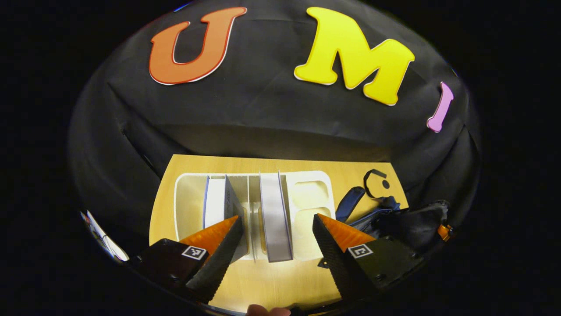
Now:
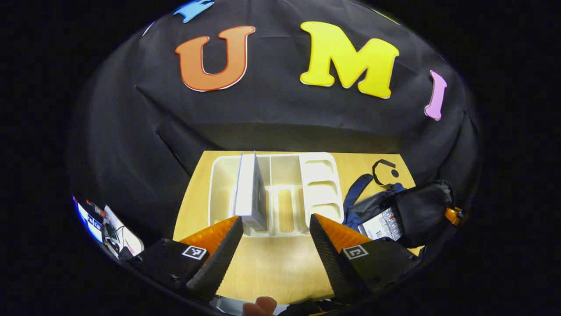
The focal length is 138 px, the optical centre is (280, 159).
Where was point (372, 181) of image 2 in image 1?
[364, 195]
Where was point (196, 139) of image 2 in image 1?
[165, 141]
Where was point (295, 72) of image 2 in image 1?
[289, 64]
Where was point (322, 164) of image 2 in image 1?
[314, 185]
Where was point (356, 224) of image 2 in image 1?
hidden
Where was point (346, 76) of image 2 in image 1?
[353, 75]
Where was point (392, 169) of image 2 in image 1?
[383, 180]
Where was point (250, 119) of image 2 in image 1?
[226, 121]
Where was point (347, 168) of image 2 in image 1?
[337, 180]
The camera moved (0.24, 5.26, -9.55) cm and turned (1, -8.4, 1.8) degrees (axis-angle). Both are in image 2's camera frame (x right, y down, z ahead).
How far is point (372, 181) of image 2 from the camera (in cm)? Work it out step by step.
Match in image 1: (364, 195)
Lens distortion: too large to triangulate
Estimated depth ≈ 51.9 cm
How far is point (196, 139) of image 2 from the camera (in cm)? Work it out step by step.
Match in image 1: (165, 141)
Lens distortion: too large to triangulate
Estimated depth ≈ 58.3 cm
